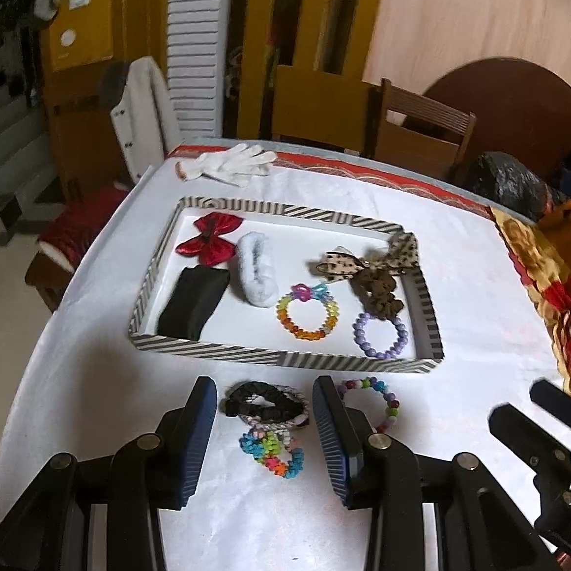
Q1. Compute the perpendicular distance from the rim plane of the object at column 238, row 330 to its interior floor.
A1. 0.03m

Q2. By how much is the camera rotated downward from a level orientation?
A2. 49°

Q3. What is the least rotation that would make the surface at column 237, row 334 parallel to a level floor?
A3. 1°

